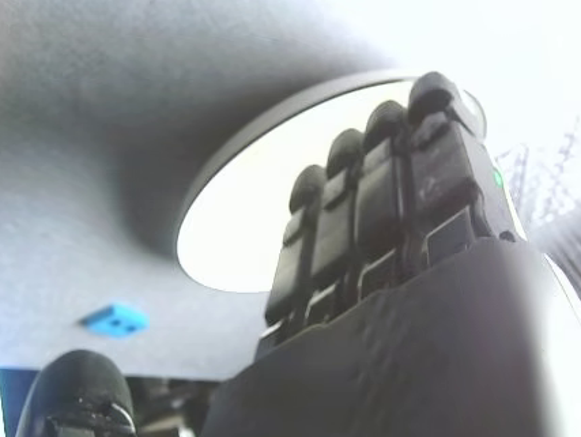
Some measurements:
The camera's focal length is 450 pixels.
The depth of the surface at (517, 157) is 361 mm.
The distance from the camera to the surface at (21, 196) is 200 mm.
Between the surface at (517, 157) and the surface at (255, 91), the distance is 255 mm.
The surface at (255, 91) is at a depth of 204 mm.
